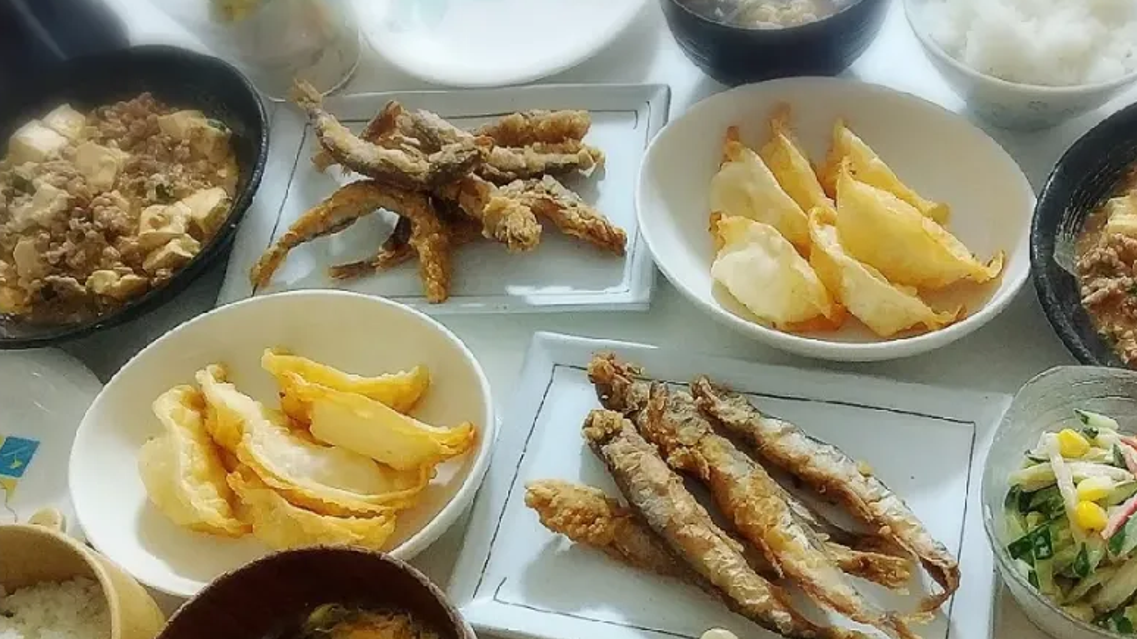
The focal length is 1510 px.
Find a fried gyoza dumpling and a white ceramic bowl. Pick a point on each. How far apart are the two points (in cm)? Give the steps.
Fried gyoza dumpling: pixel (303, 459), depth ≈ 54.8 cm
White ceramic bowl: pixel (241, 356), depth ≈ 59.3 cm
Difference across the image ≈ 5.4 cm
Depth difference = 59.3 − 54.8 = 4.5 cm
Total distance = √(difference across the image² + depth difference²) = √(5.4² + 4.5²) = 7.0 cm
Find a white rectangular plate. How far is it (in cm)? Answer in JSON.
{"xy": [675, 611], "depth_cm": 52.5}
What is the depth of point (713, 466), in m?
0.54
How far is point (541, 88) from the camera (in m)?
0.68
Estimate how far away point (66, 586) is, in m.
0.51
